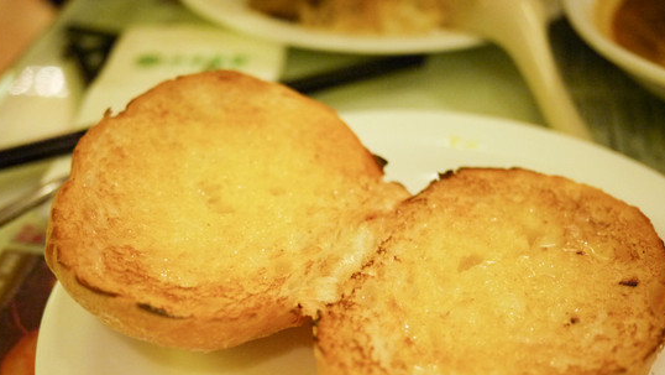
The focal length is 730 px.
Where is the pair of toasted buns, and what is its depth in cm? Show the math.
Position in the image: (367, 270)
Opposite edges: (71, 176), (649, 364)
Apparent span = √((649 - 71)² + (364 - 176)²) = 608 px
True span ≈ 16.5 cm
Depth = focal length · true span / apparent span = 730 · 16.5 / 608 = 19.8 cm
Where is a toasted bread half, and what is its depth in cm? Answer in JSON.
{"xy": [496, 324], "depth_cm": 18.5}
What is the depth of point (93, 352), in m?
0.207
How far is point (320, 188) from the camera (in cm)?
22.1
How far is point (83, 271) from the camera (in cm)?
19.1
